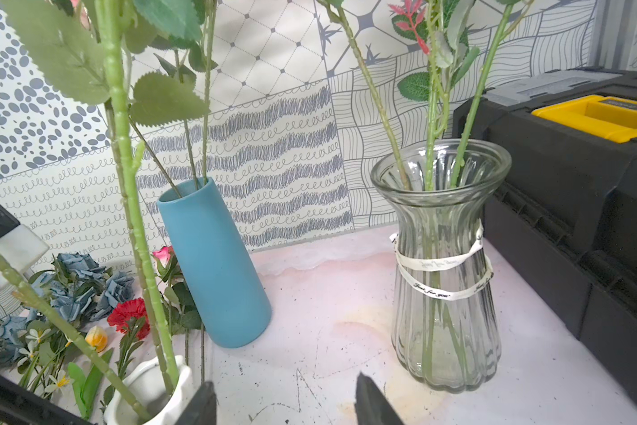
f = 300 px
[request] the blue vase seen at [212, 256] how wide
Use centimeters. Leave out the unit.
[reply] 8.4
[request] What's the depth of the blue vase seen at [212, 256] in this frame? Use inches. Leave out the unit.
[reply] 14.4
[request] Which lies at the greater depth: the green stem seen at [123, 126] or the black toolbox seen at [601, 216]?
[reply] black toolbox
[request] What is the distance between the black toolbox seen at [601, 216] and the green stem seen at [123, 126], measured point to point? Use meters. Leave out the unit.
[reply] 0.345
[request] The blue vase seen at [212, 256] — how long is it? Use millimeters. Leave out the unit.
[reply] 221
